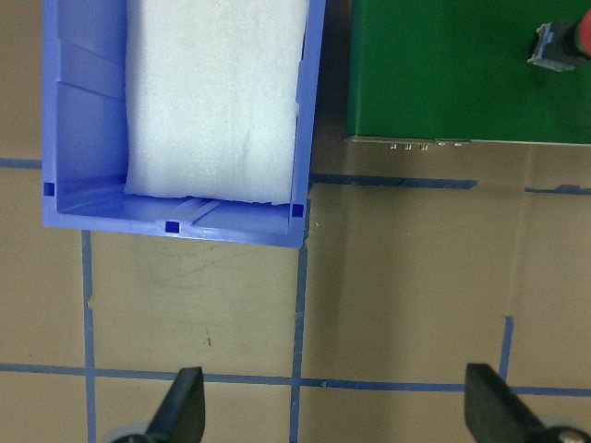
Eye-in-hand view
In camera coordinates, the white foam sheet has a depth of 0.41 m.
